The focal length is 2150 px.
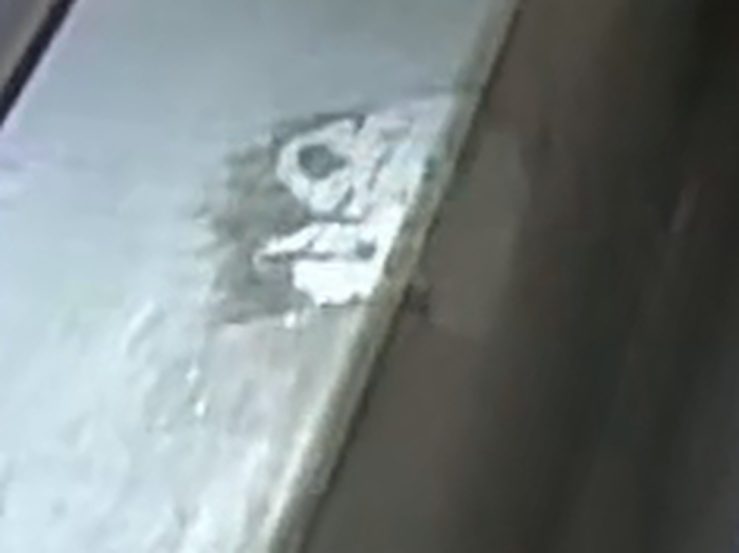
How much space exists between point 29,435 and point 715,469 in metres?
0.237

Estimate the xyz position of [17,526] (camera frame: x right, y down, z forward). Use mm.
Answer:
(-55, 39, 347)

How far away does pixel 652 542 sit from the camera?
53.2cm

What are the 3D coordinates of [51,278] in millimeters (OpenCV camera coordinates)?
(-55, 0, 378)

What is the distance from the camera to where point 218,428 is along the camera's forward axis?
35.2 centimetres

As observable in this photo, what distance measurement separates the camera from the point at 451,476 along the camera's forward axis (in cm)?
44.4

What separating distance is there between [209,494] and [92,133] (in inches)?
3.40

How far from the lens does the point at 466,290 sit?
432 millimetres

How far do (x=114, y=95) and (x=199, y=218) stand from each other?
35mm

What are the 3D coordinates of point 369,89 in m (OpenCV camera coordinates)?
(0.000, -0.035, 0.402)

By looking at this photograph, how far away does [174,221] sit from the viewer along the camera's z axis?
38.4cm

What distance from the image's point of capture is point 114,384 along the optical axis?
14.24 inches

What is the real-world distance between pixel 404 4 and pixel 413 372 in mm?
73

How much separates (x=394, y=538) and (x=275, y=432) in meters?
0.092

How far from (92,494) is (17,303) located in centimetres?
4.4

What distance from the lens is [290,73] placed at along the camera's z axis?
403mm

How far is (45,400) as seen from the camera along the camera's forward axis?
362mm

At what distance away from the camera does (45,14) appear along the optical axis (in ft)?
1.373
